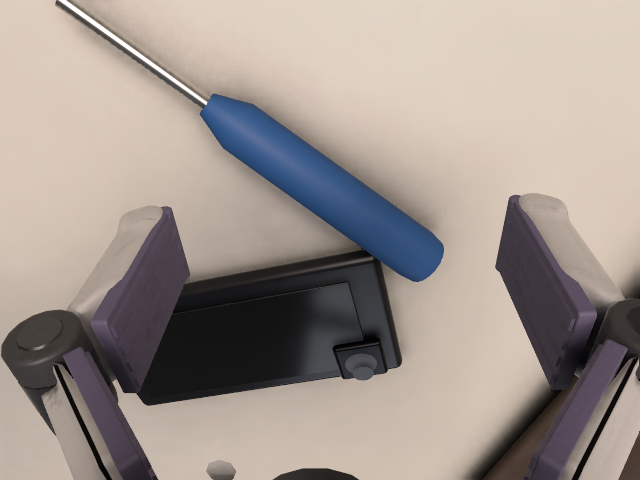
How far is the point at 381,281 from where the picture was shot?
0.832ft

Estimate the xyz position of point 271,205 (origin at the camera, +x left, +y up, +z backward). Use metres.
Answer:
(0.024, 0.017, -0.237)

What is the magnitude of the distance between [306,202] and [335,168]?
0.062ft

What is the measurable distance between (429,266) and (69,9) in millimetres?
176

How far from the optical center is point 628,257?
25.5 cm

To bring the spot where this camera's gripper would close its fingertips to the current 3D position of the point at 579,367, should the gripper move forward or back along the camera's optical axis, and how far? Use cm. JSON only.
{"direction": "back", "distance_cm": 2.8}

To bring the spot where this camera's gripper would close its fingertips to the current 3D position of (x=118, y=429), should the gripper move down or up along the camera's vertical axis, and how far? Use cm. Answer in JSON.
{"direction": "down", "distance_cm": 3.0}

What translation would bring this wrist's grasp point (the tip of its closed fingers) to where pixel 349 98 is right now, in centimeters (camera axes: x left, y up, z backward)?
(-0.7, 6.0, -7.0)

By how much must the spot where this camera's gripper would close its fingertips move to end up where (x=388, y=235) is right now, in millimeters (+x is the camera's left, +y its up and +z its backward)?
(-25, 2, -81)

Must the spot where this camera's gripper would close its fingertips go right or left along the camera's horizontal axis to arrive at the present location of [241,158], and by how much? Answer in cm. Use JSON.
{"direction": "left", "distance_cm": 3.7}

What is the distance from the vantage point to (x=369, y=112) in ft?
0.687

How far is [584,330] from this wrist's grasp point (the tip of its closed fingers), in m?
0.064

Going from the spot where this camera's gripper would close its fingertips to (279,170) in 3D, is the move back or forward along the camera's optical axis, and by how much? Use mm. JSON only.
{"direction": "forward", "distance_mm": 62}

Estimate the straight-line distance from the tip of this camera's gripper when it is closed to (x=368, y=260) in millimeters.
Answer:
110

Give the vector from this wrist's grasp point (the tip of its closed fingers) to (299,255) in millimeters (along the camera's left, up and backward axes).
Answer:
(16, -8, -119)

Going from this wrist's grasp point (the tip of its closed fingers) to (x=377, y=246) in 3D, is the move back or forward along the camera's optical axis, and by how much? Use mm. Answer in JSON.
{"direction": "forward", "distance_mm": 84}

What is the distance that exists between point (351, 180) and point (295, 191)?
2.5 cm

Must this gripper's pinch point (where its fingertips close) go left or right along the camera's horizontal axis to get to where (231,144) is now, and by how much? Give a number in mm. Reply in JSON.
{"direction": "left", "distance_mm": 40}

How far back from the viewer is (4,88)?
0.670 feet

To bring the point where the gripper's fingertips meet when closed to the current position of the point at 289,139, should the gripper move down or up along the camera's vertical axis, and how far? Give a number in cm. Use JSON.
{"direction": "up", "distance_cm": 4.1}
